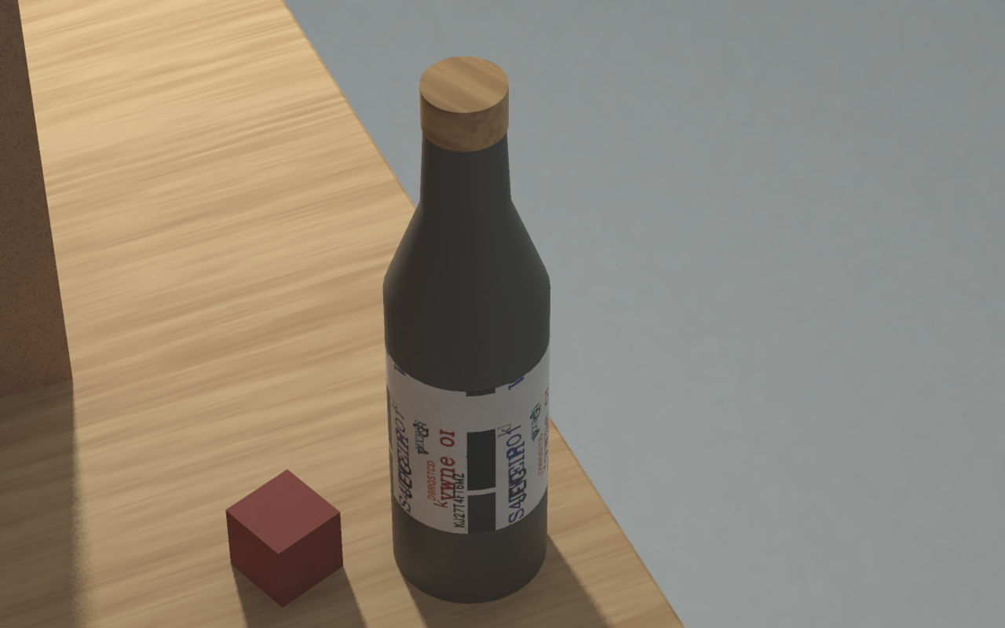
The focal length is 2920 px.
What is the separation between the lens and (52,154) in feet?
4.290

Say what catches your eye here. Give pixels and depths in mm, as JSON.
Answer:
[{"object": "bottle", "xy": [467, 355], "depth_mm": 1024}]

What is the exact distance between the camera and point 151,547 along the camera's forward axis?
3.730 ft

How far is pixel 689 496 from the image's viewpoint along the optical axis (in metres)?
2.017

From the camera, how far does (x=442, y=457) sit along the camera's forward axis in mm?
1062

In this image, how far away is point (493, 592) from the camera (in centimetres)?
111.4

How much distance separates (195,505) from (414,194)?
3.631 ft

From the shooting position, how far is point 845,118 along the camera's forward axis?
231.2cm

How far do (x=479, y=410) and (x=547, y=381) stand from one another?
35 millimetres

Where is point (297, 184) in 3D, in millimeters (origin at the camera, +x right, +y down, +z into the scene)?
(-91, -57, 1292)

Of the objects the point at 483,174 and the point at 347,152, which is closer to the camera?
the point at 483,174

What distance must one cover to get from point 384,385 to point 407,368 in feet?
0.529

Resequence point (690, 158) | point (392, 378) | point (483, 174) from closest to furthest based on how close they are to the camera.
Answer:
1. point (483, 174)
2. point (392, 378)
3. point (690, 158)

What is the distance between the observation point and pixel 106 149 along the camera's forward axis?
1310mm

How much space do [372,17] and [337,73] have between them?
7.7 cm

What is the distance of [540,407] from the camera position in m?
1.065

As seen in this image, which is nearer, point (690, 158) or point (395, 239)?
point (395, 239)

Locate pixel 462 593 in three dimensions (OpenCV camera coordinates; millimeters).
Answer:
(-15, 106, 1112)
